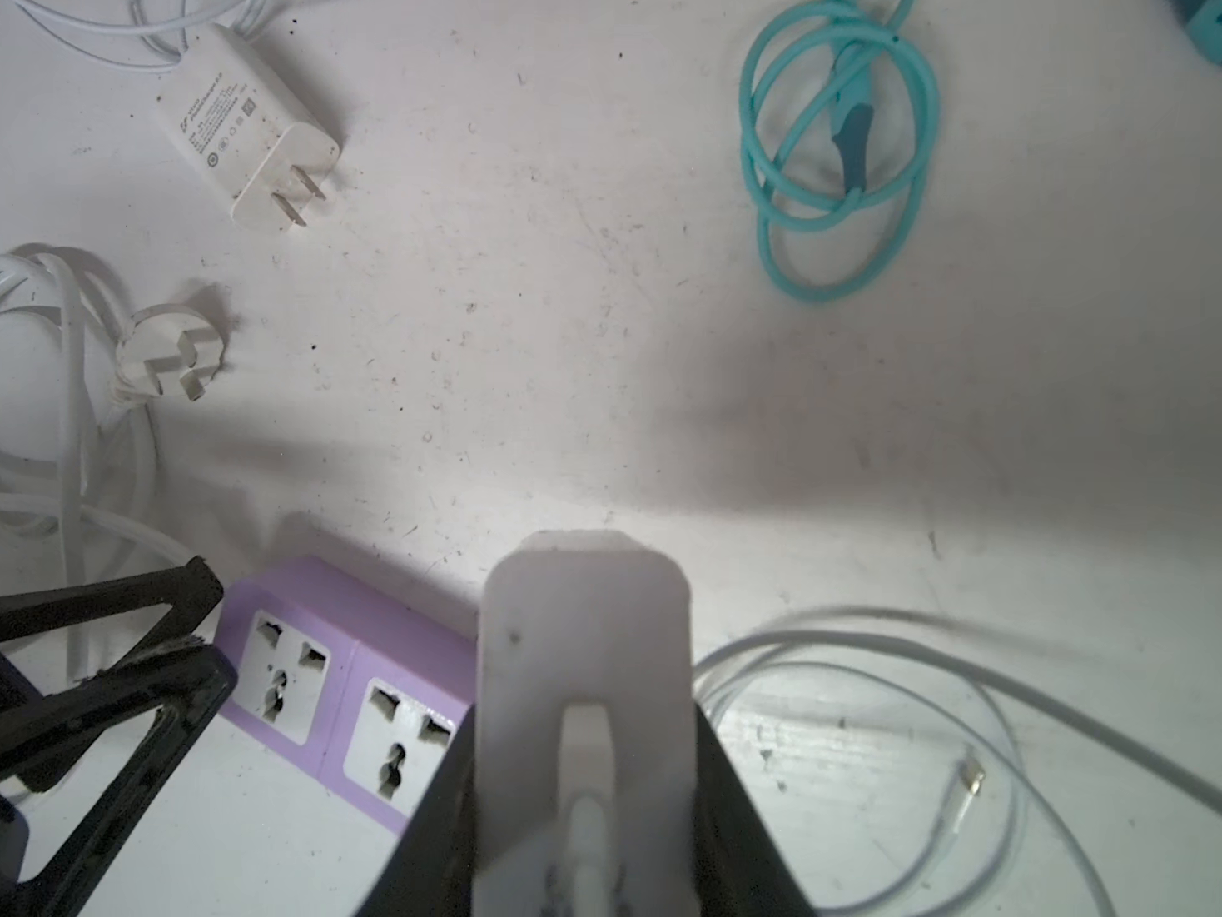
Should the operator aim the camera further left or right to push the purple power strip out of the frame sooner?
Right
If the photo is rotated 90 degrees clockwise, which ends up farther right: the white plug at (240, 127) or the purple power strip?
The white plug
